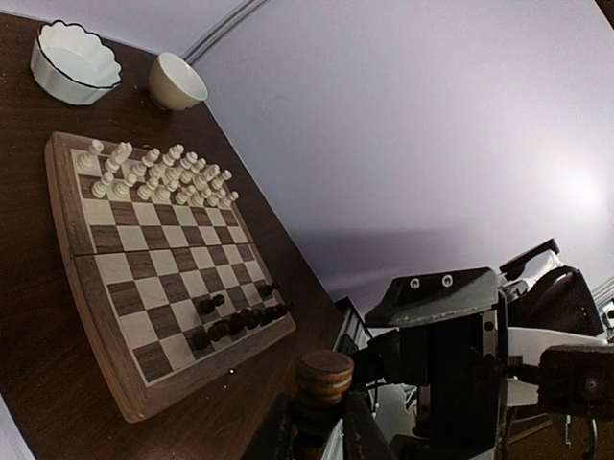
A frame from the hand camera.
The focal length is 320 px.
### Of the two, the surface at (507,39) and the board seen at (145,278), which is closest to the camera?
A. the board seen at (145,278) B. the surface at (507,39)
A

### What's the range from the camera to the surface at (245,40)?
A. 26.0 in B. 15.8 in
A

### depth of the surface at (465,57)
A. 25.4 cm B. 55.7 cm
B

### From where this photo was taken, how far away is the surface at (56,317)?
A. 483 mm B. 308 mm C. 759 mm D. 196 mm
D

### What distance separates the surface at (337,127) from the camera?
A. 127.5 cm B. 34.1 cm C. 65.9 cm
C

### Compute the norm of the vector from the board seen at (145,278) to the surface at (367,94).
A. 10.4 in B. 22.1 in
B

